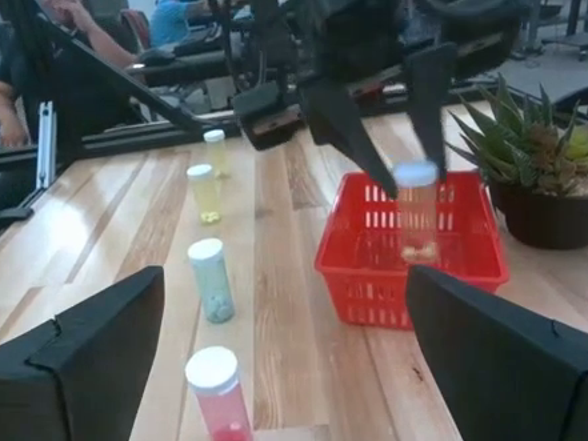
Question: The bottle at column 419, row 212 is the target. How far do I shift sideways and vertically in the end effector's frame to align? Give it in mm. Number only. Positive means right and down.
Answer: (91, 36)

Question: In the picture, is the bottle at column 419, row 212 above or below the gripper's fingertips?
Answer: above

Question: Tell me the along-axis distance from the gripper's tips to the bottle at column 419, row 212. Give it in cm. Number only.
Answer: 13.9

